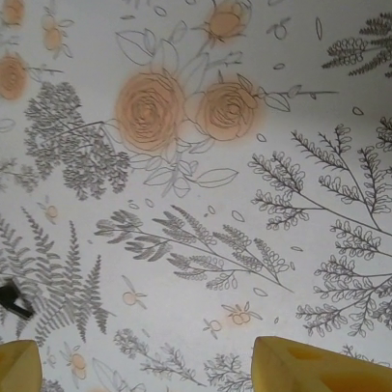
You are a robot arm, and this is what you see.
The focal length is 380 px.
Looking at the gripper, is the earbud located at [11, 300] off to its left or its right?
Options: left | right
left
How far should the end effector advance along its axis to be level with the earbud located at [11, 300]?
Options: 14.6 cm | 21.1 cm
14.6 cm
